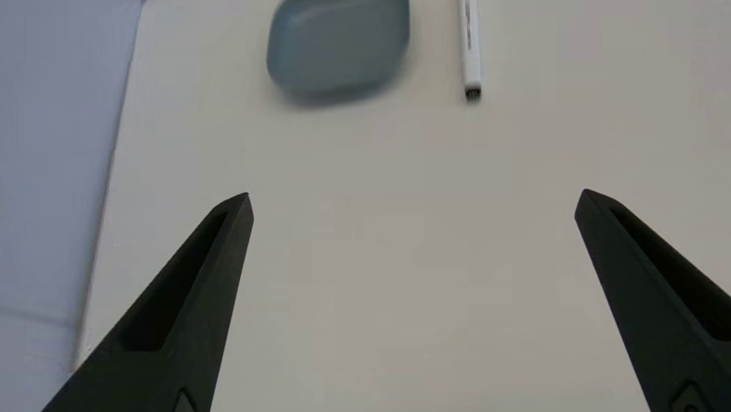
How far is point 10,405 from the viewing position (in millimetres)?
330

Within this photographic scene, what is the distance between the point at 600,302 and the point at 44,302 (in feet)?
1.37

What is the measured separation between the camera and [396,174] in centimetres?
36.0

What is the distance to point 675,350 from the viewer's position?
7.7cm

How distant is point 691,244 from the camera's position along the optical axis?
277mm

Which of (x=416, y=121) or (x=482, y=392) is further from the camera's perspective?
(x=416, y=121)

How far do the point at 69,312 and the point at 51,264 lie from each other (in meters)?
0.04

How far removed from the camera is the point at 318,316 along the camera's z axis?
32.4 centimetres

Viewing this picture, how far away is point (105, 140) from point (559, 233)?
42.9 cm

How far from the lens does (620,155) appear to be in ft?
1.04

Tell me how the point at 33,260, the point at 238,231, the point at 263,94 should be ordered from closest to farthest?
1. the point at 238,231
2. the point at 33,260
3. the point at 263,94

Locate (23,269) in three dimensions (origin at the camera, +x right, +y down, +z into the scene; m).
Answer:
(-0.265, 0.050, 0.354)

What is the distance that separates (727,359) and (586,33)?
370 mm

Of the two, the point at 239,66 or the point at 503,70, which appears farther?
the point at 239,66

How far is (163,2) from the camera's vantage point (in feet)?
1.80

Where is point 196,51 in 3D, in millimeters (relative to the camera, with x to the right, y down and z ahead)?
(-180, -165, 493)

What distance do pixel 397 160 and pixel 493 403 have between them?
194 mm

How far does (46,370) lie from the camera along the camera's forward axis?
357mm

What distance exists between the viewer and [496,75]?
376mm

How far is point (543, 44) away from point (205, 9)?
0.37 meters

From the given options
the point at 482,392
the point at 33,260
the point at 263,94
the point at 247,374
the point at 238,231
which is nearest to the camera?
the point at 238,231

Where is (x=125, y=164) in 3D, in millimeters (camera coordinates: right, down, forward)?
(-233, -40, 447)

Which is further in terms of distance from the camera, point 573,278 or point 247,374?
point 247,374
